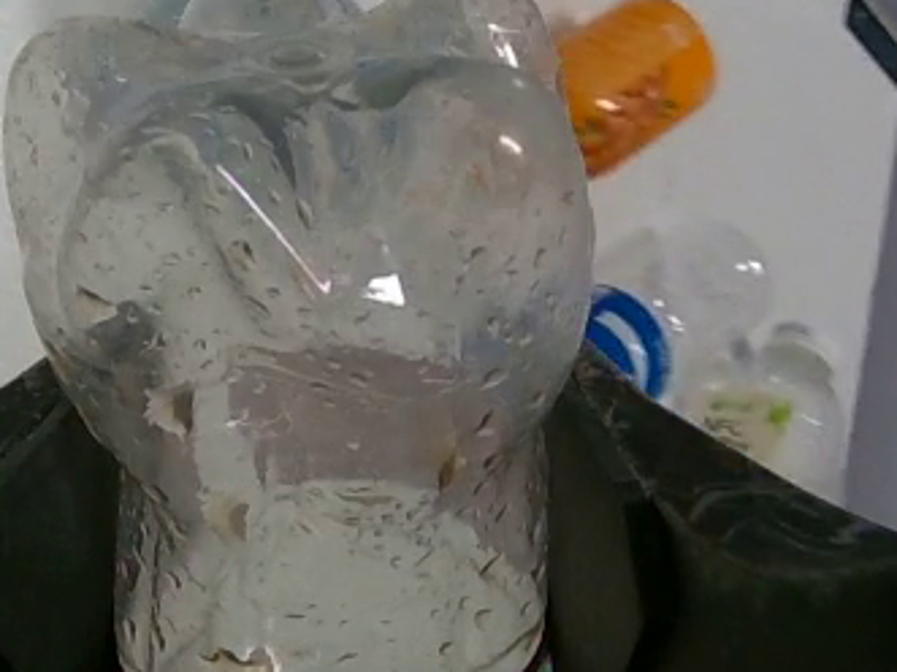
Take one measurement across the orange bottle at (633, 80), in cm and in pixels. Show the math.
True size ~ 5.9 cm
Edges: (596, 17), (663, 131)
Apparent size = sqrt((663 - 596)**2 + (131 - 17)**2) = 132 px
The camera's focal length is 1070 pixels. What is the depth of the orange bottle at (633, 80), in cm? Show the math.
Depth = focal length * true size / apparent size = 1070 * 5.9 / 132 = 47.8 cm
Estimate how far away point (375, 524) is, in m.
0.113
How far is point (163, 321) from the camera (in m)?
0.105
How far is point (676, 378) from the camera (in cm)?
59.2
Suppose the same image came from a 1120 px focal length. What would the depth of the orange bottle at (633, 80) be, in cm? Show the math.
Depth = focal length * true size / apparent size = 1120 * 5.9 / 132 = 50.1 cm
